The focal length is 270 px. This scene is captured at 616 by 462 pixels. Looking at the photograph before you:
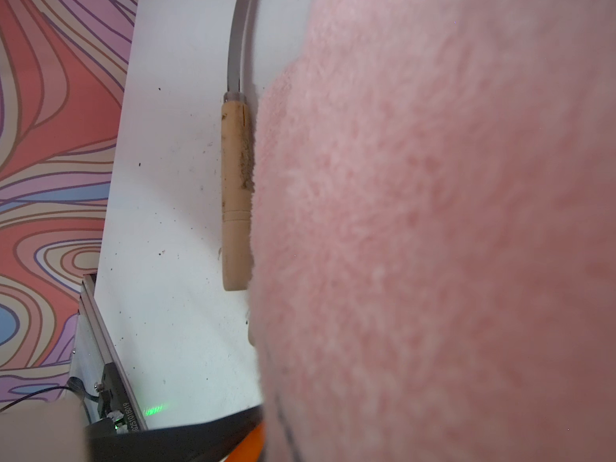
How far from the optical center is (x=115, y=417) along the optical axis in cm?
33.7

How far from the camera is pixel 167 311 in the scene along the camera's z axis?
295 millimetres

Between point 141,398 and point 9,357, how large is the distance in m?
0.38

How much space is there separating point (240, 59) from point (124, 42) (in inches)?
14.57

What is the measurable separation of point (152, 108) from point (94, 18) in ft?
0.71

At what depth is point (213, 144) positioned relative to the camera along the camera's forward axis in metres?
0.25

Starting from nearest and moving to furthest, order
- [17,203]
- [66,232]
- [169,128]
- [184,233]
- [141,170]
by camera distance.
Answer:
[184,233], [169,128], [141,170], [17,203], [66,232]

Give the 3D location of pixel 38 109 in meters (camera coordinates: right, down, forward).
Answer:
(-0.401, -0.169, 0.411)

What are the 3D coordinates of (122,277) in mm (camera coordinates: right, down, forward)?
(-263, 62, 389)

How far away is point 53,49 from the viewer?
39.9cm

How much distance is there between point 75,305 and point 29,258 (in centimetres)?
11.9

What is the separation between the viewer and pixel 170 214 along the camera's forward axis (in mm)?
298

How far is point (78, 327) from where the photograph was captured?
524 millimetres

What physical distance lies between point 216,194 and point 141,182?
0.585ft

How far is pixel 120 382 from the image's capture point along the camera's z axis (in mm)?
371

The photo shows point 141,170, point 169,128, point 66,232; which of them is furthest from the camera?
point 66,232

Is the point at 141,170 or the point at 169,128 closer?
the point at 169,128

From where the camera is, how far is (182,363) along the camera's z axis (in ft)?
0.88

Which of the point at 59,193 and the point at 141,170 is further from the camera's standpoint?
the point at 59,193

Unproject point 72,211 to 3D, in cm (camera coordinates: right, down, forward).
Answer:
(-41.3, -3.2, 48.3)

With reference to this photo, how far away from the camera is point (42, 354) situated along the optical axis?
53.3cm

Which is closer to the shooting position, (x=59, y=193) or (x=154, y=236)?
(x=154, y=236)

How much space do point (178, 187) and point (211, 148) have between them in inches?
2.69
